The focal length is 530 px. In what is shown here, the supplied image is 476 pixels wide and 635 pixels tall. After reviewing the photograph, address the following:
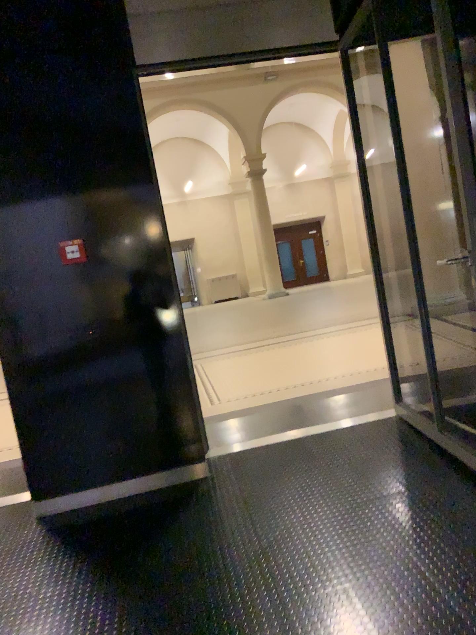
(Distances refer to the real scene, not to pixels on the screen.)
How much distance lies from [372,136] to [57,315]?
323 centimetres

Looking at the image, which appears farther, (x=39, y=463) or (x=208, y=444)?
(x=208, y=444)

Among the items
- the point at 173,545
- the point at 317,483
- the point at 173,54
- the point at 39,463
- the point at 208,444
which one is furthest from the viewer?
the point at 208,444

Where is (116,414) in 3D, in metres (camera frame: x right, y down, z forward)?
(-0.71, 0.61, 3.12)

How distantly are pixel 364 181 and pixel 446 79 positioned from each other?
1.38 metres

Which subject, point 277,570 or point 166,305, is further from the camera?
point 166,305

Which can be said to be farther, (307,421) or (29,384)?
(307,421)

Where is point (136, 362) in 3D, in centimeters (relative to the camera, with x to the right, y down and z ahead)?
(-59, 30, 307)

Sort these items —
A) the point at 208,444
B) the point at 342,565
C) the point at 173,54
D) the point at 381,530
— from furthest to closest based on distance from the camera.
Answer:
the point at 208,444 > the point at 173,54 > the point at 381,530 > the point at 342,565

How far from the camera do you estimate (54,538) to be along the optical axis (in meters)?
2.76

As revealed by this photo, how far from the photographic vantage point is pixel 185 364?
3166 mm

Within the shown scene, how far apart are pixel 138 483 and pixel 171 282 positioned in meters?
1.20

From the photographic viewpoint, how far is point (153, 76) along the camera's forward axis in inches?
133

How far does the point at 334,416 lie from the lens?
3869 millimetres

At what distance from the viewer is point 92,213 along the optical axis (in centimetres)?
300

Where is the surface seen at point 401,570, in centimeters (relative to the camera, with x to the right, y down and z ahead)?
(64, 101, 205)

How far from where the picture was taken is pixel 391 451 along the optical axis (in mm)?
3076

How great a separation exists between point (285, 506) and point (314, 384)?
225 centimetres

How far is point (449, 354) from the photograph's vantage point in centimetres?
286

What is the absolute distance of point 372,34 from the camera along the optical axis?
2873 millimetres

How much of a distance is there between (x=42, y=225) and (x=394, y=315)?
2.35m

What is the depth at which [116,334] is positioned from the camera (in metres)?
3.06

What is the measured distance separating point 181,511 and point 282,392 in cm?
209
